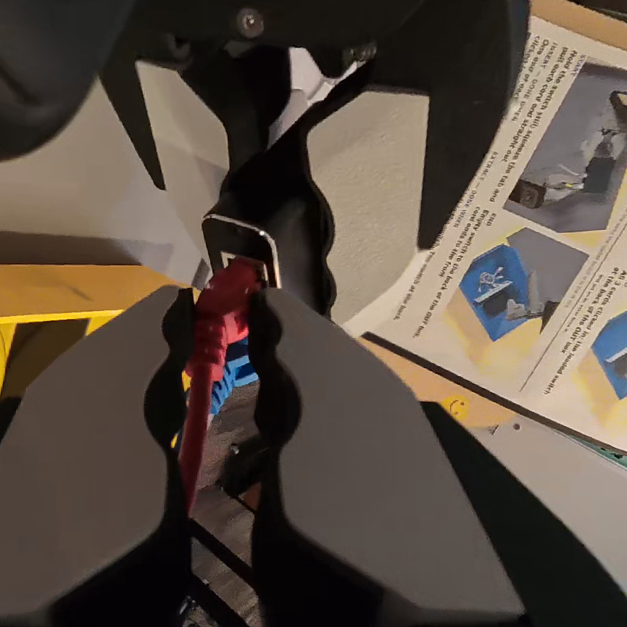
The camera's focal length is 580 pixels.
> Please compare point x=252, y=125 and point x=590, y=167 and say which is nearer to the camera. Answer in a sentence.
The nearer one is point x=252, y=125.
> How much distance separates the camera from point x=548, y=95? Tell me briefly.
Around 50.2 cm.
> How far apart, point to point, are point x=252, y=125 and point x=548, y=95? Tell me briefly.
roughly 42.7 cm
